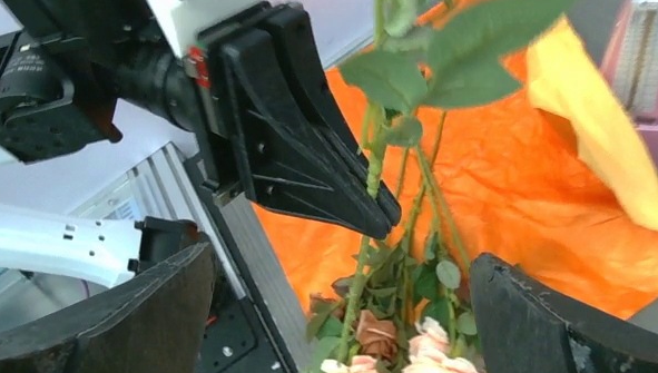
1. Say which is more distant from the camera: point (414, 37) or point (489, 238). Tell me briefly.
Probably point (489, 238).
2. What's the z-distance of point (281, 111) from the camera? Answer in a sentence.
It's about 238 mm away.
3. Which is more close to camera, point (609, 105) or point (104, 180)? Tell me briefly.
Looks like point (609, 105).
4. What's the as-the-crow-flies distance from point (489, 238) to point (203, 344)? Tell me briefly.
Around 362 mm, point to point.
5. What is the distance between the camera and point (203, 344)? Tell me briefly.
Looks like 581 mm.
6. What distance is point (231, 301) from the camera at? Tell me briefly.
Somewhere near 604 mm.
